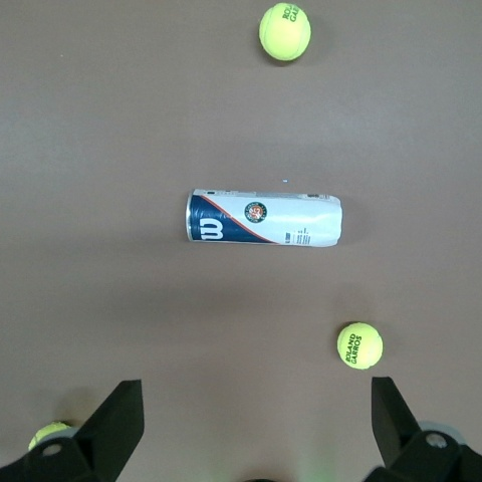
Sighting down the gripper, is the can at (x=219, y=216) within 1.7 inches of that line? no
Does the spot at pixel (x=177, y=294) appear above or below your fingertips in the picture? above
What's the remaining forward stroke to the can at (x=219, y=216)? 366 millimeters
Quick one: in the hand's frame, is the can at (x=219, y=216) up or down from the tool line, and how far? up by 53 millimeters
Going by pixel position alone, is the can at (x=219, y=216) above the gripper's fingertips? yes
